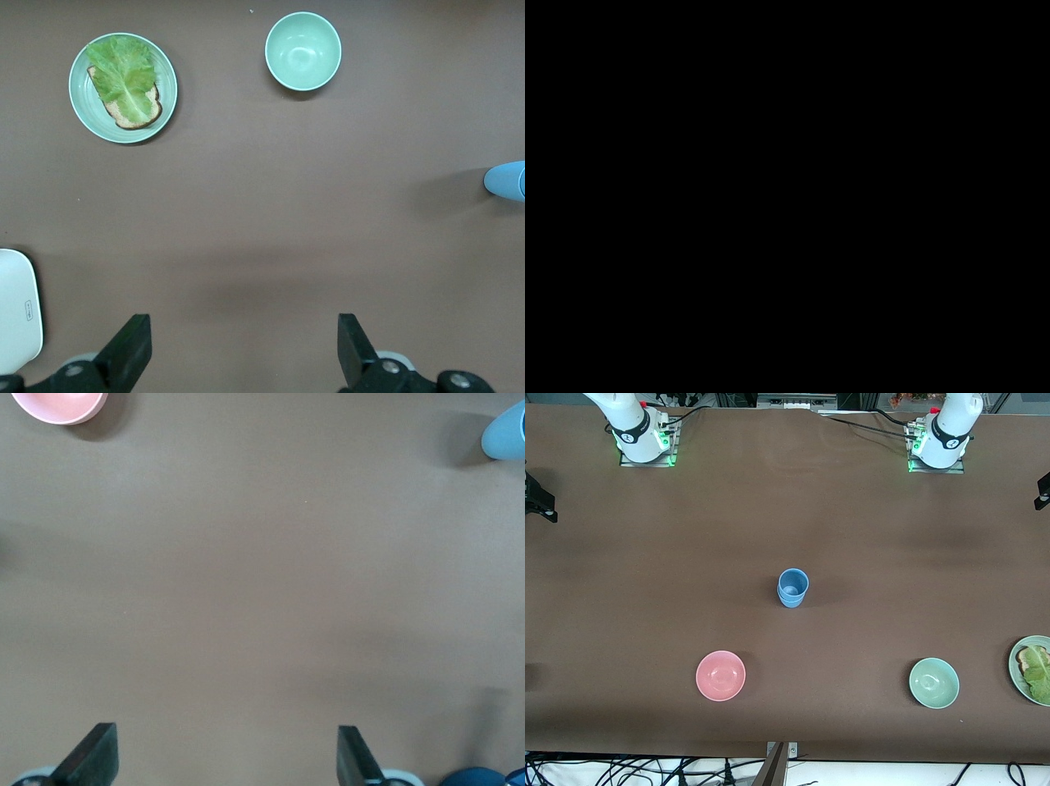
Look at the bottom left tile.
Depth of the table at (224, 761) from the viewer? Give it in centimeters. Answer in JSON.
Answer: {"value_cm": 65.2}
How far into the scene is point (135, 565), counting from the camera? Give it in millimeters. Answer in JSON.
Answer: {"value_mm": 589}
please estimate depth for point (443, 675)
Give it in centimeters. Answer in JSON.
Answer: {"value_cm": 62.2}
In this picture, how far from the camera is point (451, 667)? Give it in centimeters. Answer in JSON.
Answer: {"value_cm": 62.0}
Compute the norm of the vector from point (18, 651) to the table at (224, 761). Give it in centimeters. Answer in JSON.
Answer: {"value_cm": 39.9}
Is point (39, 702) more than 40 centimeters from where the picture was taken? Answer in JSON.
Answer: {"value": true}
